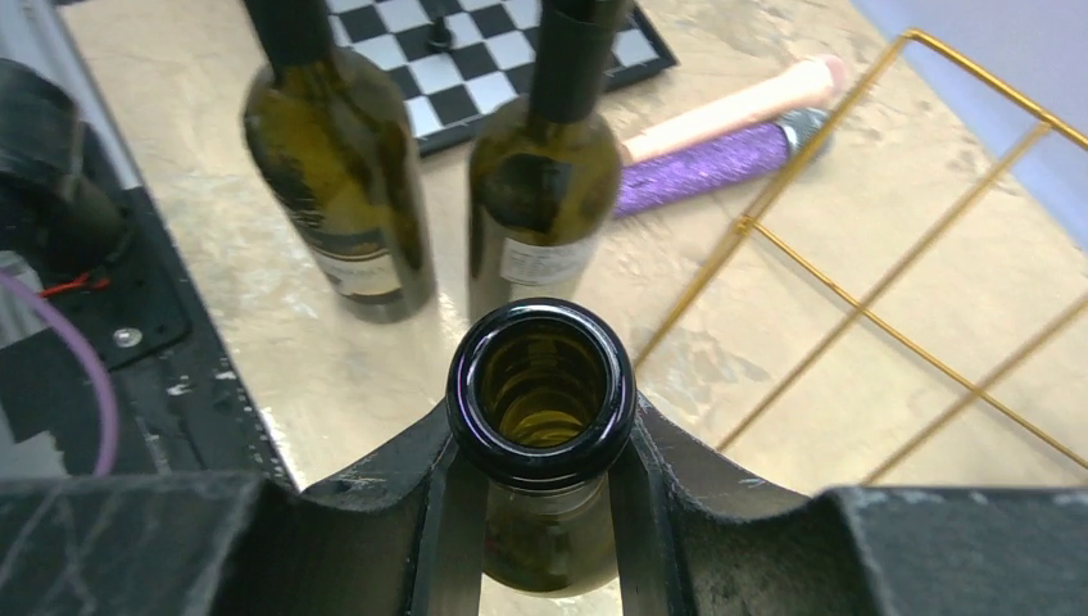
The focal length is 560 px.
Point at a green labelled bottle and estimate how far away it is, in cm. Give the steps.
Pixel: (330, 140)
Opposite edges: (263, 176), (412, 135)
Size in the image = √((412 - 263)² + (176 - 135)²) = 155 px
Physical size ≈ 6.7 cm
Distance = focal length × physical size / size in the image = 560 × 6.7 / 155 = 24.2 cm
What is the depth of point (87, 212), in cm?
35.0
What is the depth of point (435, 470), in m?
0.086
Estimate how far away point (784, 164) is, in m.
0.491
